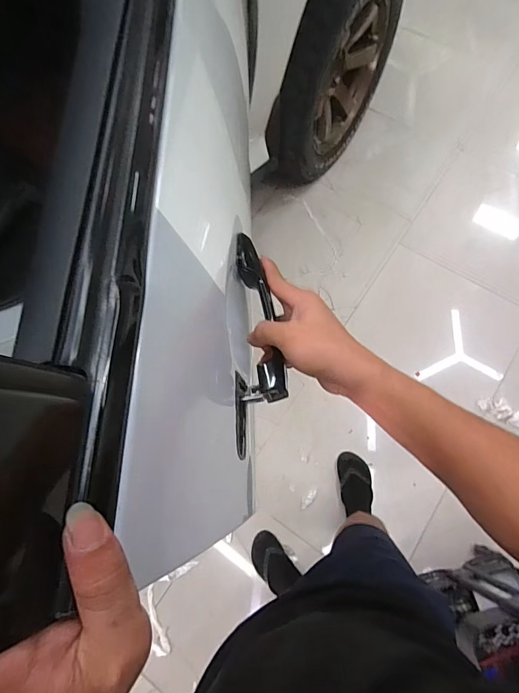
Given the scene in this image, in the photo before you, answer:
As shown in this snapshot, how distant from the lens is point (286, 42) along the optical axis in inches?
43.44

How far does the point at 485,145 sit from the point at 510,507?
1982mm

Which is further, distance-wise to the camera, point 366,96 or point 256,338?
point 366,96

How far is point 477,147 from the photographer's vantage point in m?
1.778

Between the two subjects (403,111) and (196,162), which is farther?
(403,111)

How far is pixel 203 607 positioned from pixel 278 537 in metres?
0.322

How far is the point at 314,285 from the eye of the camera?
1.650m

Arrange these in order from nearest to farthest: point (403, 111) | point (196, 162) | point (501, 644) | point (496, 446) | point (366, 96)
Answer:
point (496, 446), point (196, 162), point (501, 644), point (366, 96), point (403, 111)

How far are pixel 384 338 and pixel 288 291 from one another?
1.258m

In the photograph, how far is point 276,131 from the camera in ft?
4.278

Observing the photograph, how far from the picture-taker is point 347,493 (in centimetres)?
134.9

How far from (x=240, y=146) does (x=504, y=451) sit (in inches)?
23.54

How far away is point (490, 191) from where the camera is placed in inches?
73.01

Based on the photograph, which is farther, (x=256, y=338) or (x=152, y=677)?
(x=152, y=677)

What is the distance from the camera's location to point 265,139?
1315 millimetres

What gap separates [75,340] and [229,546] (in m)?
1.297

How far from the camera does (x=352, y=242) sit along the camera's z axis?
1.671m

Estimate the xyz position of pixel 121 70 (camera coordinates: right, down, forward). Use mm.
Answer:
(-104, -207, 295)

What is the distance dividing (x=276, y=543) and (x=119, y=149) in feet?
4.401

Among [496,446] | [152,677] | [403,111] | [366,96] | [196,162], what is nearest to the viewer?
[496,446]

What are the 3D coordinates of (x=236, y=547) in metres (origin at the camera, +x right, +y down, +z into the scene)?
(-0.076, 0.673, 1.319)

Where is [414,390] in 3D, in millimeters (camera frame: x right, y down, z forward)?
(134, 38, 339)

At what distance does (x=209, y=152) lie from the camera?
0.617 m
